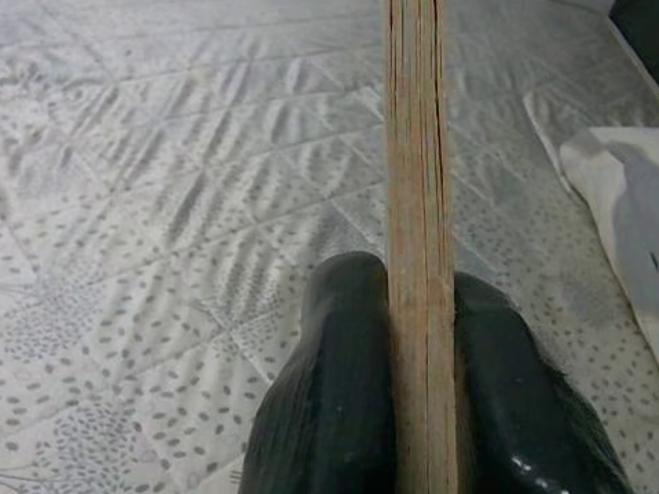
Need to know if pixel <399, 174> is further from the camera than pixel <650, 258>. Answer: No
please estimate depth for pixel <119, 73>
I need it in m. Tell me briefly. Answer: Approximately 0.736 m.
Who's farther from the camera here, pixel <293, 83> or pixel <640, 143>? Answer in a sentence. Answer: Pixel <293, 83> is the farther one.
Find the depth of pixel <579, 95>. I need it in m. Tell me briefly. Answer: About 1.002 m from the camera.
